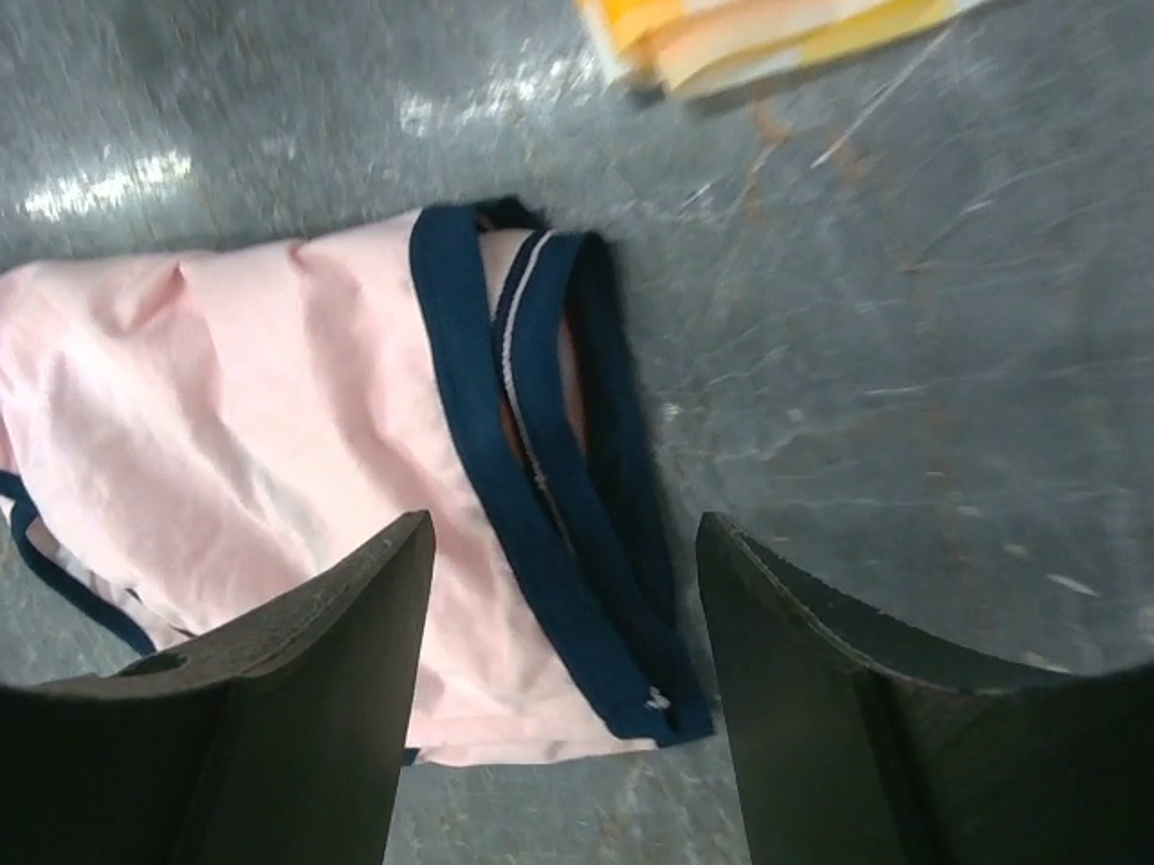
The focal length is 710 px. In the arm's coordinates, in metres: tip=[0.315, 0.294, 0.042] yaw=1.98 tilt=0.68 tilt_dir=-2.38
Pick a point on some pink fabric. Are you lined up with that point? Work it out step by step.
Pink fabric: pixel (222, 418)
Spot straight below the gripper: (564, 532)
Error right in the picture ~ -0.095 m
Error up in the picture ~ 0.016 m
Picture right, in the arm's axes = (cos(yaw), sin(yaw)) = (cos(1.98), sin(1.98)) = (-0.398, 0.917)
Picture up, in the arm's axes = (-sin(yaw), cos(yaw)) = (-0.917, -0.398)
Move = error right * picture right + error up * picture up = -0.095 * (-0.398, 0.917) + 0.016 * (-0.917, -0.398) = (0.023, -0.093) m
Goal = tip + move = (0.315, 0.294) + (0.023, -0.093) = (0.338, 0.201) m
Length of the move = sqrt(0.023**2 + (-0.093)**2) = 0.096 m
Lined up (within 0.02 m)? 0.096 >= 0.02, so no
